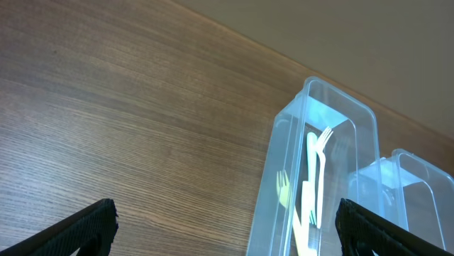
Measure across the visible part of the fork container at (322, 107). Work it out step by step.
Physical size ≈ 17.1 cm
Opposite edges: (265, 162), (381, 186)
Size in the image = √((381 - 265)² + (186 - 162)²) = 118 px
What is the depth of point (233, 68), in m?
0.420
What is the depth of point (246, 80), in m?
0.419
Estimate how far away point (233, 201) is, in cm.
31.6
